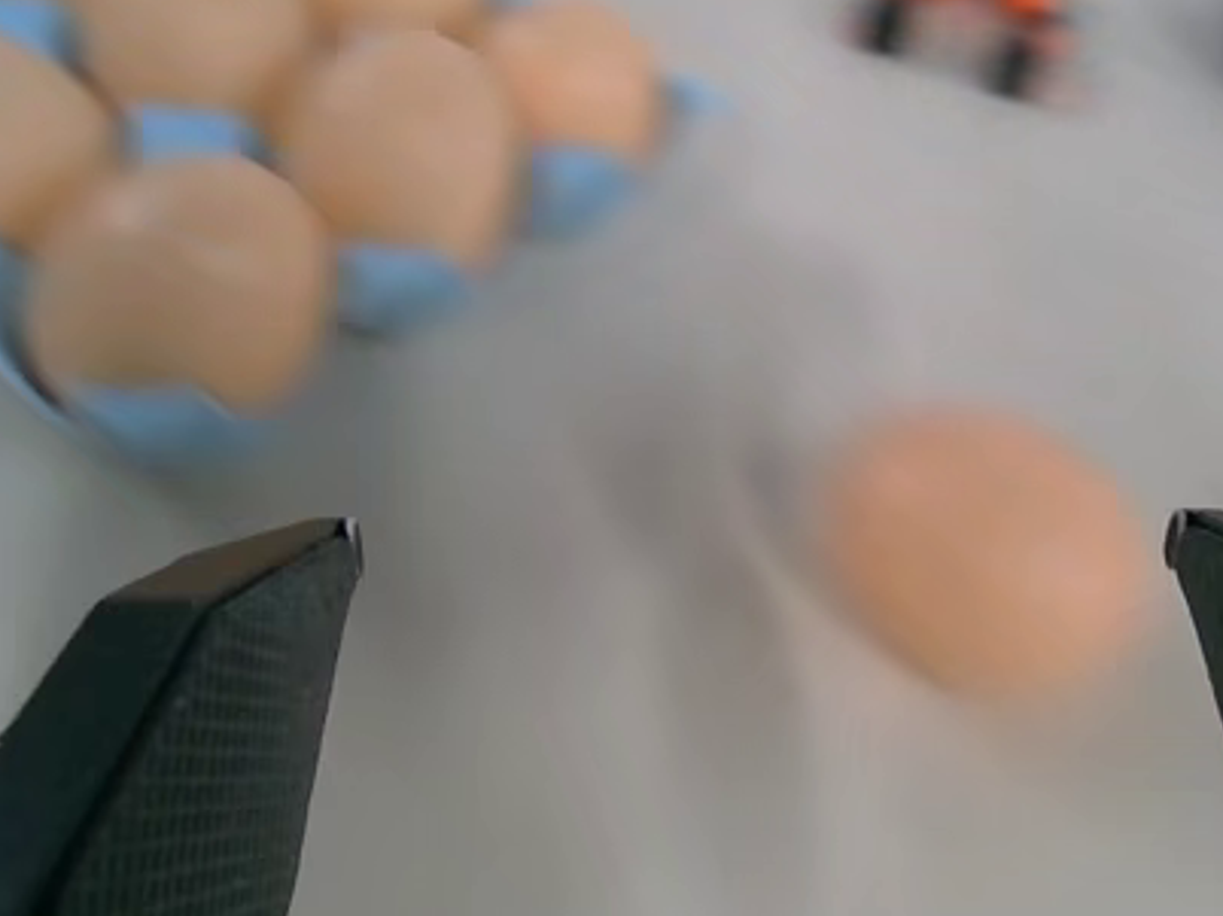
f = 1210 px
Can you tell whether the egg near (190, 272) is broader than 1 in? Yes
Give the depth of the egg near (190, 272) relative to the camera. In camera coordinates, the egg near (190, 272) has a depth of 7.0 in.
